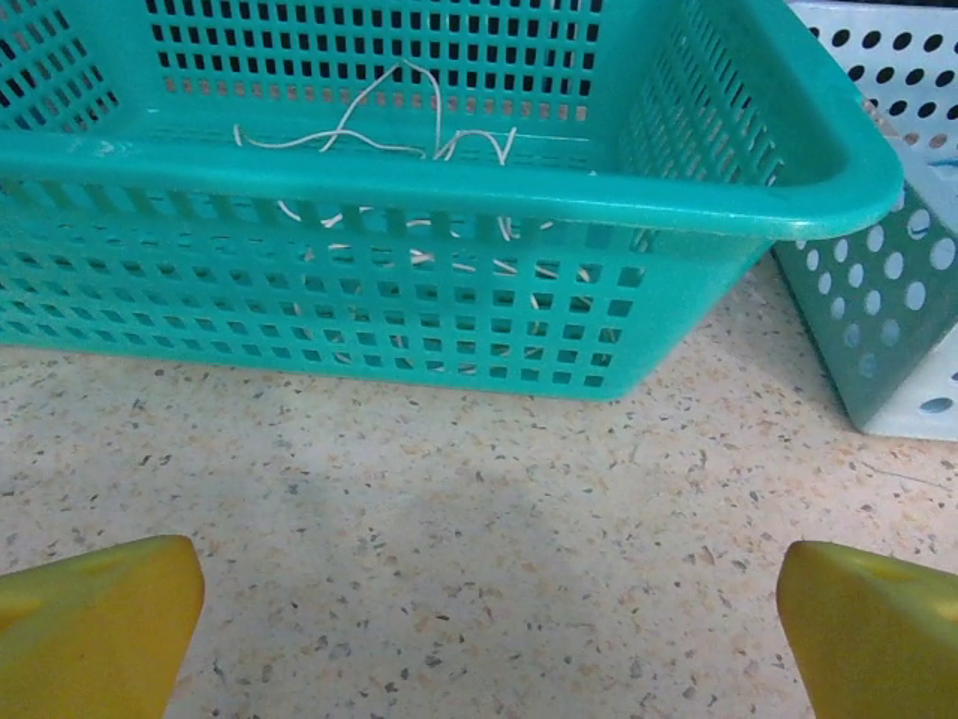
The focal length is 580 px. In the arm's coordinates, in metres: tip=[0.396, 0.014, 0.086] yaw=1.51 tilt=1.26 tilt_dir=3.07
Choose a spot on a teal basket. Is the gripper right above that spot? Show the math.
Teal basket: pixel (693, 134)
Spot straight below the gripper: (473, 703)
Gap right in the image ≈ 0.077 m
Gap up in the image ≈ 0.174 m
Image right, in the arm's axes = (cos(yaw), sin(yaw)) = (cos(1.51), sin(1.51)) = (0.061, 0.998)
Image up, in the arm's axes = (-sin(yaw), cos(yaw)) = (-0.998, 0.061)
Move = gap right × image right + gap up × image up = 0.077 × (0.061, 0.998) + 0.174 × (-0.998, 0.061) = (-0.169, 0.087) m
New position = tip + move = (0.396, 0.014) + (-0.169, 0.087) = (0.227, 0.101) m
Length of the move = √((-0.169)² + 0.087²) = 0.190 m
Lined up (within 0.02 m)? 0.190 ≥ 0.02, so no
